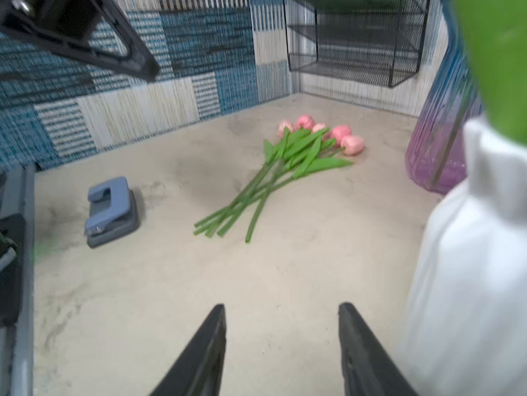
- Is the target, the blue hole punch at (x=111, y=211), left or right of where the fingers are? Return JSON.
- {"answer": "left"}
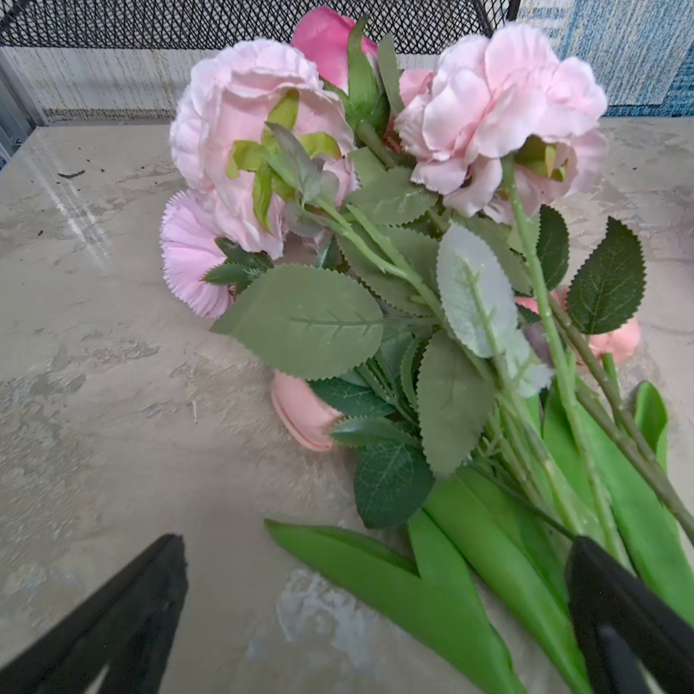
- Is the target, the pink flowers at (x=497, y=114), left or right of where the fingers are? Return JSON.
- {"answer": "right"}
